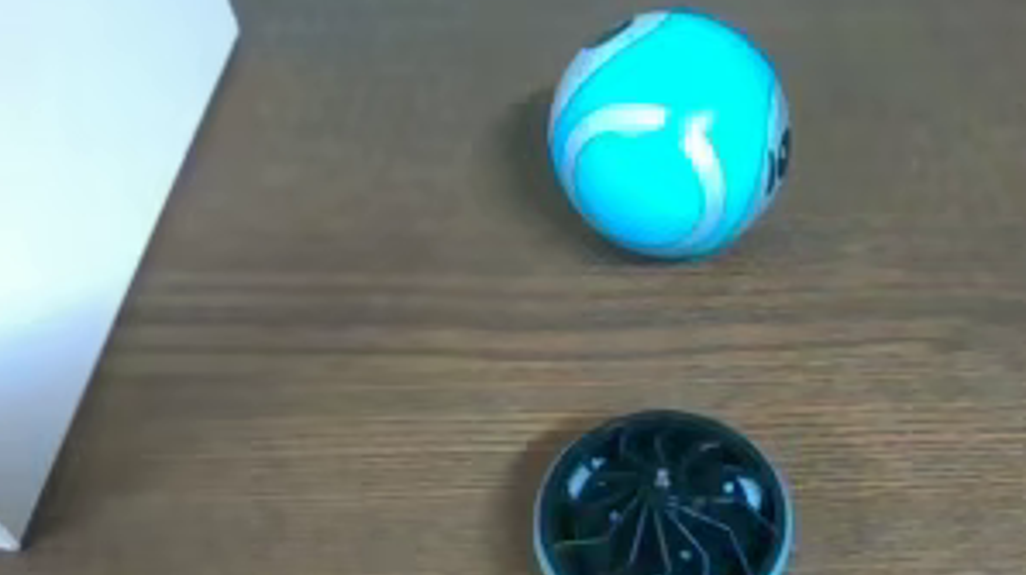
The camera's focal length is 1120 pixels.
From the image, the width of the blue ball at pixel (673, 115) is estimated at 58 mm.
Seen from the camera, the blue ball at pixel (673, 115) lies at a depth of 256 mm.
